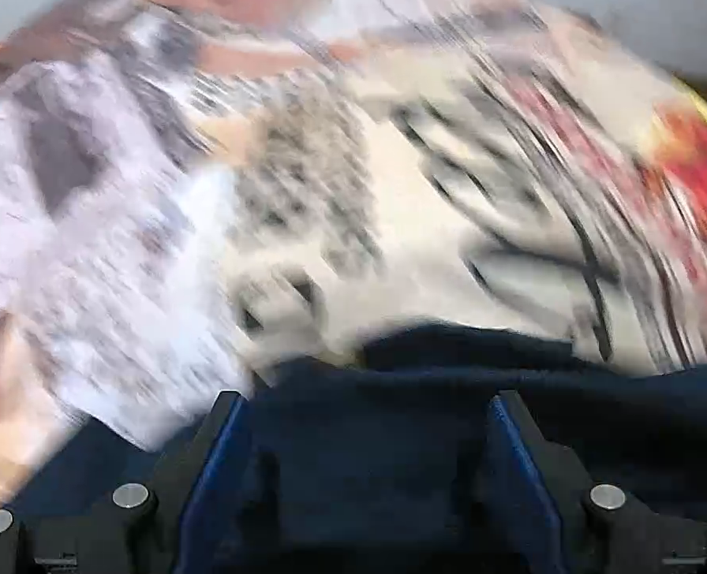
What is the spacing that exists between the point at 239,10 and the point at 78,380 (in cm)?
36.8

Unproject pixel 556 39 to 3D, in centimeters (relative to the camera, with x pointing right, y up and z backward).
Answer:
(19.7, 24.1, -40.0)

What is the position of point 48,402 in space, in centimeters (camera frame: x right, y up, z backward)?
(-17.3, -6.6, -23.0)

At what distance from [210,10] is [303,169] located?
0.275 m

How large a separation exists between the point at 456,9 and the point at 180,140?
1.038 feet

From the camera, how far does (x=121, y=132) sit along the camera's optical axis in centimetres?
34.4

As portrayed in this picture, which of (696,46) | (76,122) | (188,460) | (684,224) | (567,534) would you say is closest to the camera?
(567,534)

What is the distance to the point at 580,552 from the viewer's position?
6.4 cm

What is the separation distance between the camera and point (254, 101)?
0.380 metres

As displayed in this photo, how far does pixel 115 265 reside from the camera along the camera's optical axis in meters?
0.246

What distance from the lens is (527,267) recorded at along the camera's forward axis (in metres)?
0.220

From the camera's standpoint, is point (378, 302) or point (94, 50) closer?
point (378, 302)

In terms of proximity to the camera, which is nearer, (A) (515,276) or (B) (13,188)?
(A) (515,276)

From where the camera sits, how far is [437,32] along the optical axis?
42.5 centimetres

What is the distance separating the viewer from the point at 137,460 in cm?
21.6

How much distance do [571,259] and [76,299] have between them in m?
0.264

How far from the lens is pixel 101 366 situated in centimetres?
23.2

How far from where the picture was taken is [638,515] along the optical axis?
65 millimetres

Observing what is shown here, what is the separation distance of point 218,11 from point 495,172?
0.332 metres

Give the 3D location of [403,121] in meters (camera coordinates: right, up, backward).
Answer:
(0.030, 0.099, -0.280)

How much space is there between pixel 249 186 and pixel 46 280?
0.135 m

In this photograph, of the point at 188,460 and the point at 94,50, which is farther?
the point at 94,50

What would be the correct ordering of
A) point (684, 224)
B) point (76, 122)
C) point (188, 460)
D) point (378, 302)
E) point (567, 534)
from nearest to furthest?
point (567, 534) < point (188, 460) < point (378, 302) < point (684, 224) < point (76, 122)
